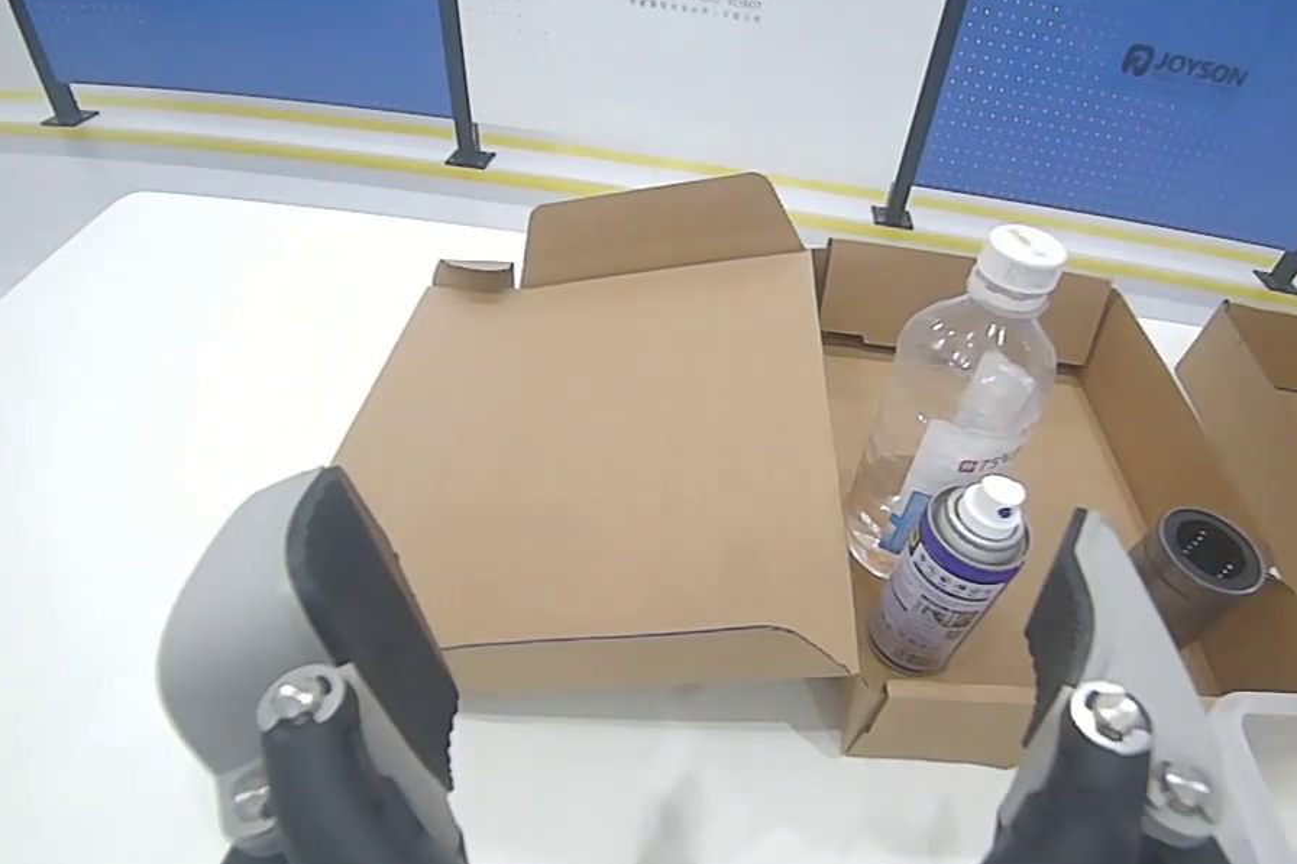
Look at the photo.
I'd like to know the width of the spray can. Report lengths in millimeters. Just the number.
Answer: 41
How far is the spray can from where the picture was taken? Report lengths in millimeters. Just the number.
Answer: 274
